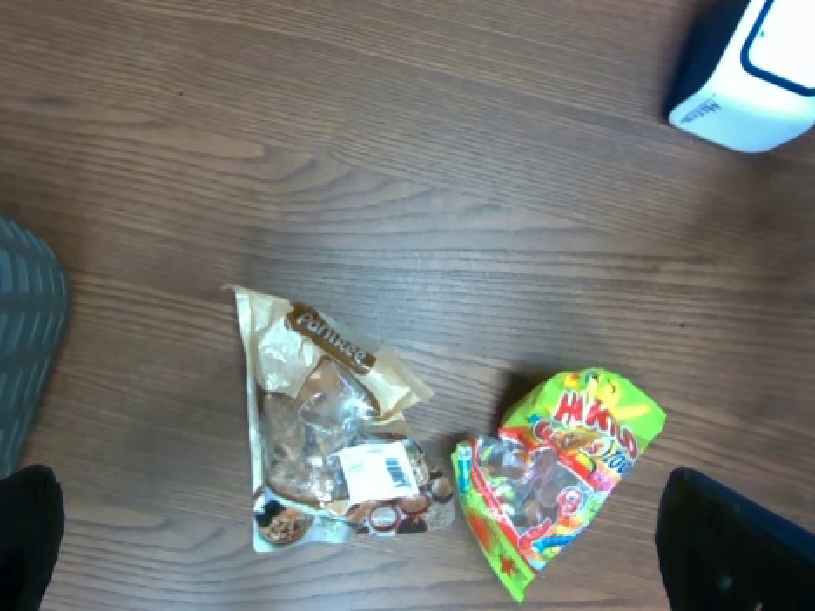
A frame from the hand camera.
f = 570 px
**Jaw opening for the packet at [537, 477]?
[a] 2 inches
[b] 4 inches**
[b]

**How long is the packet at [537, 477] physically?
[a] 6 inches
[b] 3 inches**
[a]

